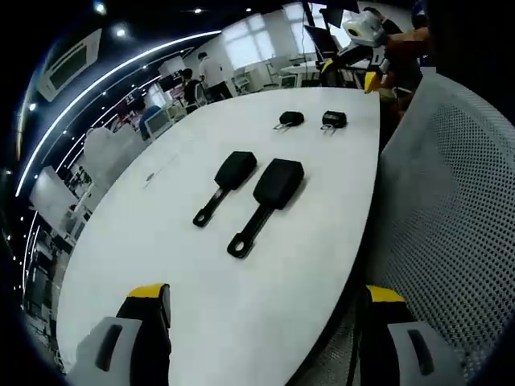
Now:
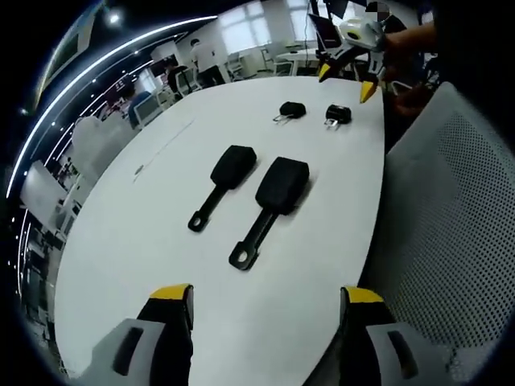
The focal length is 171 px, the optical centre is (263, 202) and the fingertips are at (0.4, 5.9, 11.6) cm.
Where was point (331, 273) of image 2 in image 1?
[323, 262]
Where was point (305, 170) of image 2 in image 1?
[299, 169]
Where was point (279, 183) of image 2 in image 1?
[275, 181]
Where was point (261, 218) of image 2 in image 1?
[258, 212]
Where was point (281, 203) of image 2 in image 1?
[276, 198]
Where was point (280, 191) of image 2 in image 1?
[275, 188]
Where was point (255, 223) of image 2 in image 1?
[253, 216]
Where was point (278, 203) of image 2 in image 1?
[273, 197]
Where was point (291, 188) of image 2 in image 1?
[286, 184]
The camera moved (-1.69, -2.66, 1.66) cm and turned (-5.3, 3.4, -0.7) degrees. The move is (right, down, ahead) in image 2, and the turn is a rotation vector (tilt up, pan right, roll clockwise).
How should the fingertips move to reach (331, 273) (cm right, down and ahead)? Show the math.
In image 1: (323, 262)
Lens distortion: too large to triangulate
Depth by eye ≈ 15.7 cm
Right of the camera ≈ 7.0 cm
Down from the camera ≈ 7.4 cm
Offset = (right, down, depth) − fingertips = (7.0, 7.4, 15.7) − (0.4, 5.9, 11.6) = (6.6, 1.5, 4.1) cm
Between the fingers? no
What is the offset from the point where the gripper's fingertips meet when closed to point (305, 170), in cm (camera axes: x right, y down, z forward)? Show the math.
In image 1: (299, 169)
Lens distortion: small
Corrected for the turn = (299, 169) rotated by (5.3, -3.4, 0.7) degrees = (290, 153)
Parallax in y = 153 − 170 = -17 px
Pixels from centre = 153 − 202 = -49 px
Depth = (focal length × move down − pixels from centre × move ahead) / parallax = (171 × (-2.66) − (-49) × 1.66) / (-17) = (-454.86 − (-81.34)) / (-17) = -373.52 / (-17) = 22.0 cm
Right of the camera ≈ 5.5 cm
Down from the camera ≈ -4.3 cm
Offset = (right, down, depth) − fingertips = (5.5, -4.3, 22.0) − (0.4, 5.9, 11.6) = (5.1, -10.2, 10.4) cm
Between the fingers? no
